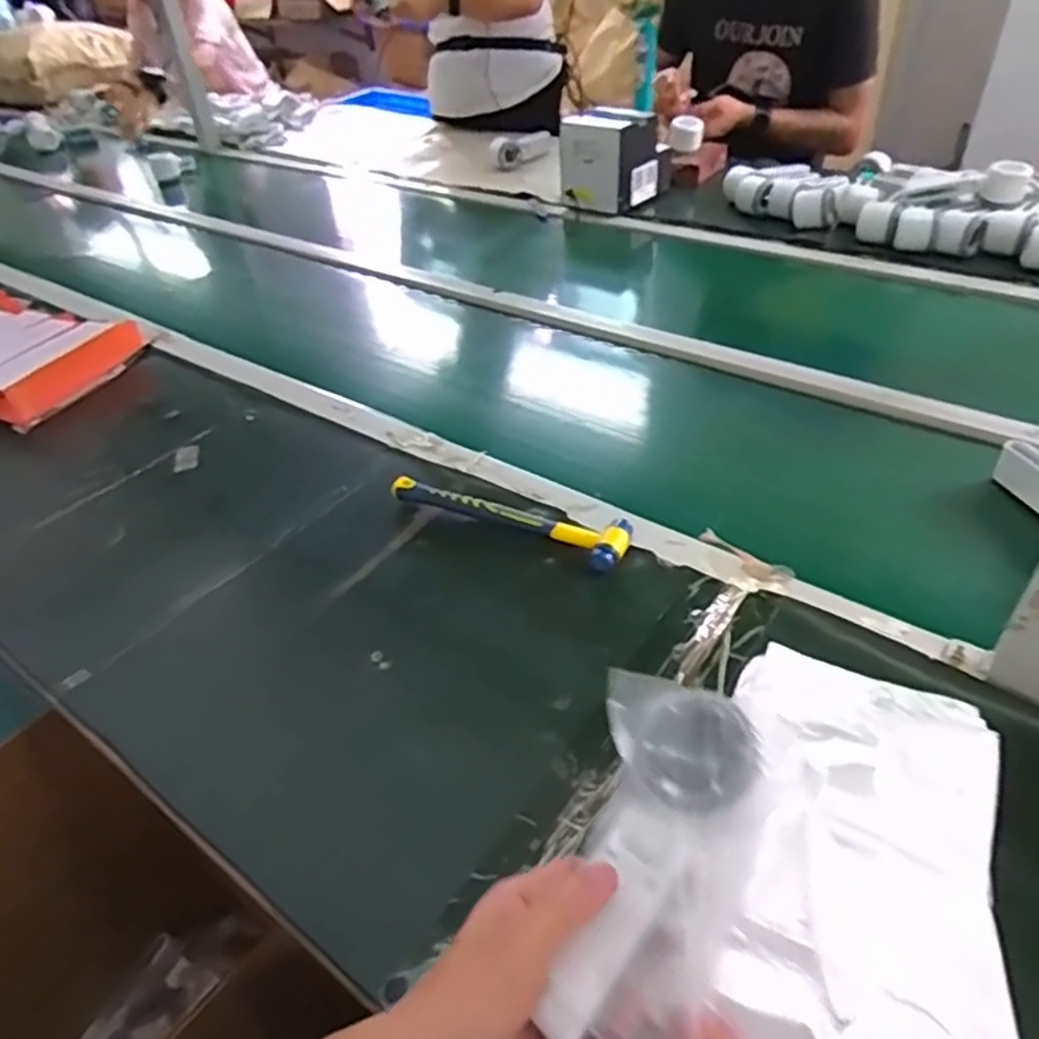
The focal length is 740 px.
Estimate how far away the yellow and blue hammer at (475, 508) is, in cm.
71.7
